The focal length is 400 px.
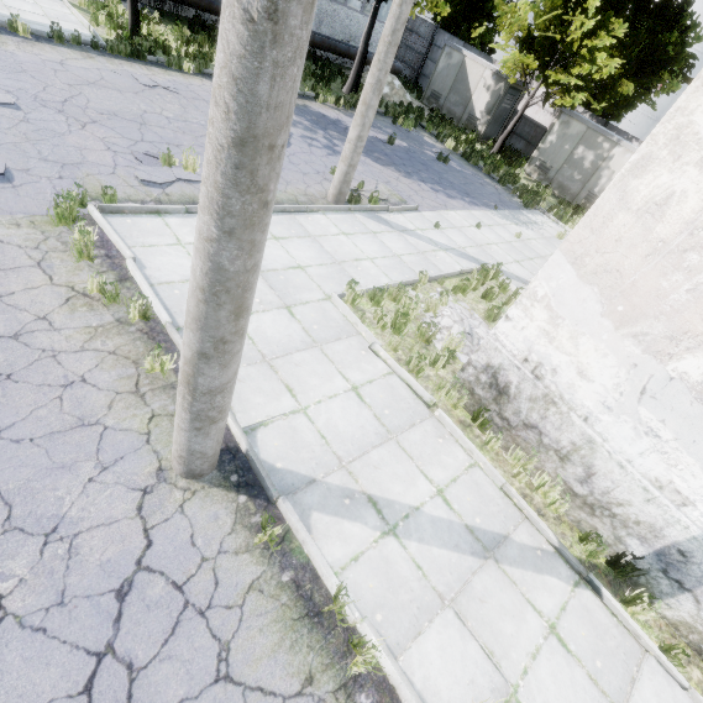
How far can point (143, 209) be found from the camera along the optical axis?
7489 millimetres

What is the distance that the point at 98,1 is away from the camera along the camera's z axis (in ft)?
49.0

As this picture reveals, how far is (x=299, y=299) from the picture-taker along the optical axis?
291 inches

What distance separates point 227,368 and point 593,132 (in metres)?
24.6

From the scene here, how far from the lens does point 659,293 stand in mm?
4529

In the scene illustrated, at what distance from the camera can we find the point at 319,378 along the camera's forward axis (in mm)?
6152

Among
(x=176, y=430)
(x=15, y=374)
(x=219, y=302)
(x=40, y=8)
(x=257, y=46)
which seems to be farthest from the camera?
(x=40, y=8)

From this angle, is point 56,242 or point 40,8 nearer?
point 56,242

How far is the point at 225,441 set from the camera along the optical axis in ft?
15.9

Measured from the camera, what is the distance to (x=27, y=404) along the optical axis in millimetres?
4336

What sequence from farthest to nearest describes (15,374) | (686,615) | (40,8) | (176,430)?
(40,8)
(686,615)
(15,374)
(176,430)

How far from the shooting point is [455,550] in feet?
16.0

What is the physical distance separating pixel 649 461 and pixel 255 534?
4946 millimetres

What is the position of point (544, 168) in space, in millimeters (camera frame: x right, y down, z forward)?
(10853, -10220, 22648)

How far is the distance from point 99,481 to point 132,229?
4802 millimetres

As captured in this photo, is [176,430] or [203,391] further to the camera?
[176,430]

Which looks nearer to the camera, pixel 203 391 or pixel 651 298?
pixel 203 391

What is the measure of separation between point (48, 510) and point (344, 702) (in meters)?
3.27

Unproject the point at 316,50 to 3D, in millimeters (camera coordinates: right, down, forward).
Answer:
(-2076, -18081, 24750)

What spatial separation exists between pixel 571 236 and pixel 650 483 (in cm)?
335

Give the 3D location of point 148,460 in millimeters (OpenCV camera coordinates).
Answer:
(-2250, 1219, 4362)

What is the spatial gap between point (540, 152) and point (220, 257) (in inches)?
999

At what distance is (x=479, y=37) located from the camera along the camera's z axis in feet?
103
